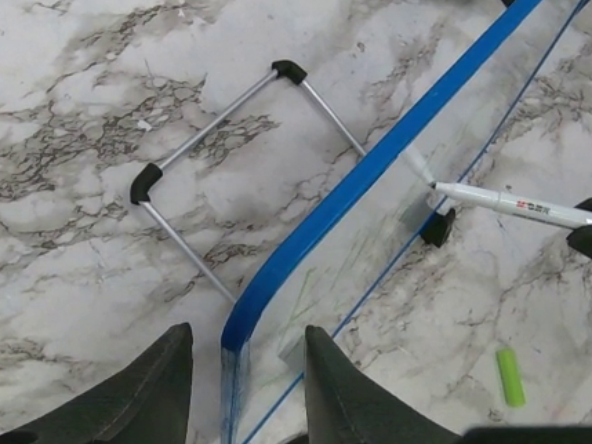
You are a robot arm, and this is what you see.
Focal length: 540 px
1. Which is nearer in depth, the point at (520, 344) or the point at (140, 43)? Answer in a sentence.
From the camera's viewpoint, the closer of the point at (520, 344) and the point at (140, 43) is the point at (140, 43).
2. Could you figure out which of the point at (538, 150) and the point at (491, 390) is farther away? Answer in a sentence.
Of the point at (538, 150) and the point at (491, 390), the more distant from the viewpoint is the point at (538, 150).
3. Estimate the distance from the camera to the point at (563, 128). Give it in millimeters. Answer in a sentence.
The camera is separated from the point at (563, 128) by 507 mm.
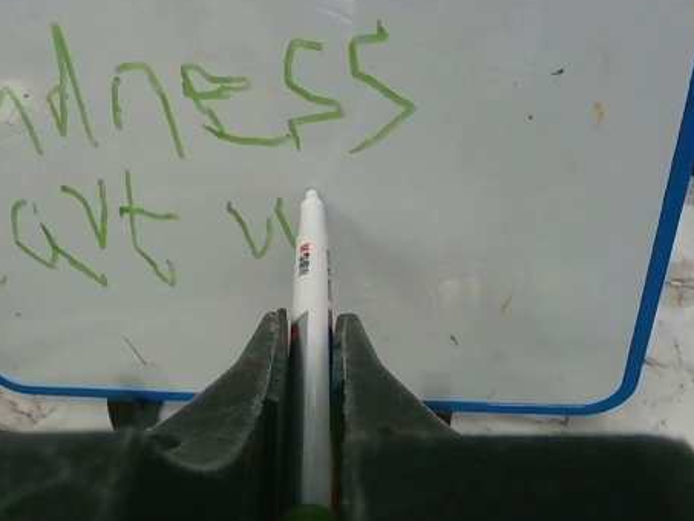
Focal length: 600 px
4. Which is nearer in depth, the point at (510, 108) or the point at (167, 247)? Answer in a sentence.
From the camera's viewpoint, the closer of the point at (510, 108) and the point at (167, 247) is the point at (510, 108).
5. Could you figure out which of the point at (129, 62) and the point at (163, 256) is farther away? Answer in a sentence.
Of the point at (129, 62) and the point at (163, 256), the more distant from the viewpoint is the point at (163, 256).
6. Estimate the distance from the camera to the point at (340, 8). Give it in millimeters. Answer in a sentence.
The camera is separated from the point at (340, 8) by 163 mm.
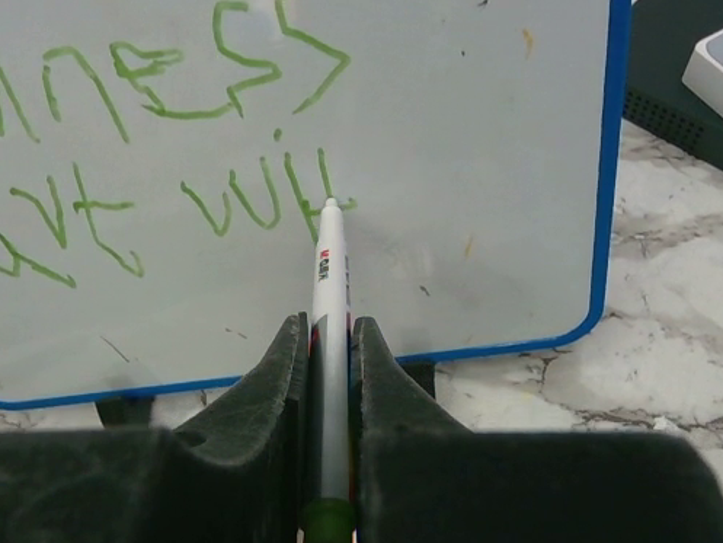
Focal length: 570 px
7. Which is nearer in depth, the point at (42, 403) or the point at (424, 403)? Answer in a sentence.
From the camera's viewpoint, the closer of the point at (42, 403) and the point at (424, 403) is the point at (424, 403).
8. Could you figure out which of the point at (345, 325) and the point at (608, 67) is farther away? Answer in a sentence.
Of the point at (345, 325) and the point at (608, 67), the more distant from the viewpoint is the point at (608, 67).
9. Estimate the distance from the camera to the point at (473, 401). Give it in millimeters. Answer in a sentence.
The camera is separated from the point at (473, 401) by 264 mm.
